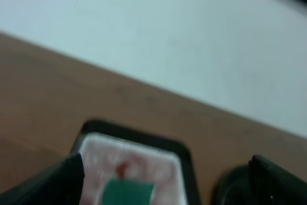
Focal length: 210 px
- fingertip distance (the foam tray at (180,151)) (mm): 278
